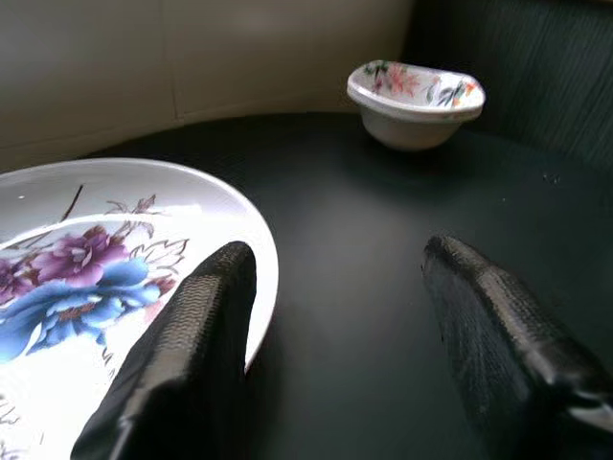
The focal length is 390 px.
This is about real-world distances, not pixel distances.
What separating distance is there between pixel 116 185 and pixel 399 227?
194mm

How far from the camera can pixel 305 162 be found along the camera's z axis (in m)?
0.348

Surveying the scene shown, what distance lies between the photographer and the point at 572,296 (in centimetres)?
23.7

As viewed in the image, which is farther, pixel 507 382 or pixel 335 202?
pixel 335 202

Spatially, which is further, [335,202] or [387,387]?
[335,202]

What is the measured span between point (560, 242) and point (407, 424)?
0.642ft

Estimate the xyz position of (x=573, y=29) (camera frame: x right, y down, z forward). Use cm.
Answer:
(26.8, -19.7, 38.8)

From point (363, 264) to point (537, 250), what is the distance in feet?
0.424

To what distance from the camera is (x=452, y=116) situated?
0.317 meters

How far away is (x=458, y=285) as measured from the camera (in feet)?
0.267

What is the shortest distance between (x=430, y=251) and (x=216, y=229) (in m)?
0.149

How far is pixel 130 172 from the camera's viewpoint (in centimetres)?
24.9

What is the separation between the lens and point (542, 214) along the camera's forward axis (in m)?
0.310

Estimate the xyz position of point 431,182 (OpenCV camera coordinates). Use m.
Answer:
(0.109, -0.037, 0.337)

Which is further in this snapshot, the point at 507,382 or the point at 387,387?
the point at 387,387

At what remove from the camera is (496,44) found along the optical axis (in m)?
0.445

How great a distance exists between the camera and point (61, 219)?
230 mm
